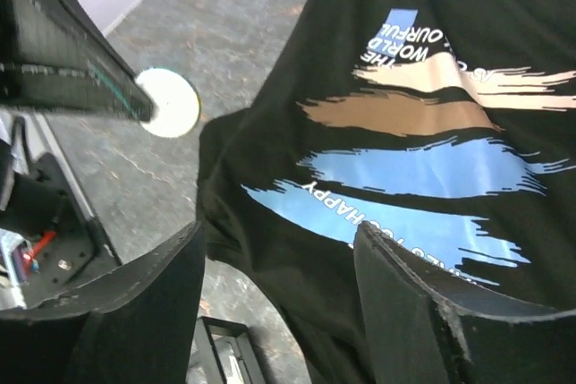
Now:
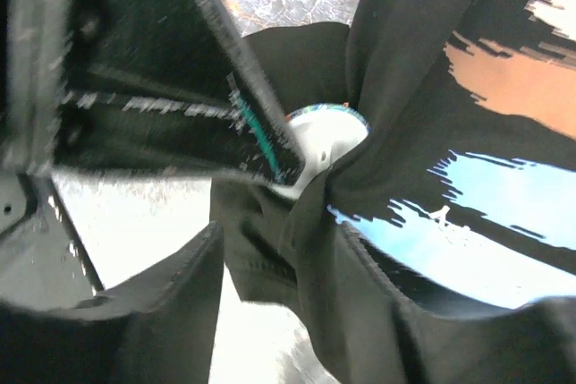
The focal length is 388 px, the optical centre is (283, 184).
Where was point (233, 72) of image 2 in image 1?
moved
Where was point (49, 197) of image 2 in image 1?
[104, 243]
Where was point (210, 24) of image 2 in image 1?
moved
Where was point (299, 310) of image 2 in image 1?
[250, 272]
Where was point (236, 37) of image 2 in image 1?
moved
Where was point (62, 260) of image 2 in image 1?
hidden
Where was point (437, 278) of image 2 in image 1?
[324, 230]
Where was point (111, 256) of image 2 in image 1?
hidden
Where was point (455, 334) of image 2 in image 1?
on the gripper
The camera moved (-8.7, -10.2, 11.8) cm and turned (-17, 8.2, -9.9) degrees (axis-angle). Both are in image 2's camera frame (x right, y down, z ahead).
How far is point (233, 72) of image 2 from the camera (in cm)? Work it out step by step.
Match in image 1: it moved, so can't triangulate
Estimated depth ≈ 10.8 cm
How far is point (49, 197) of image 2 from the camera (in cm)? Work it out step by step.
Match in image 1: (104, 243)
Lens distortion: small
With the camera's turn undone = (104, 243) rotated by (17, -8.2, 9.9) degrees = (31, 87)
Shift in y = 87 − 197 = -110 px
Pixels from centre = 87 − 184 = -97 px
Depth = (focal length × move down − pixels from centre × move ahead) ÷ shift = (388 × (-10.2) − (-97) × 11.8) ÷ (-110) = (-3957.6 − (-1144.6)) ÷ (-110) = -2813 ÷ (-110) = 25.6 cm
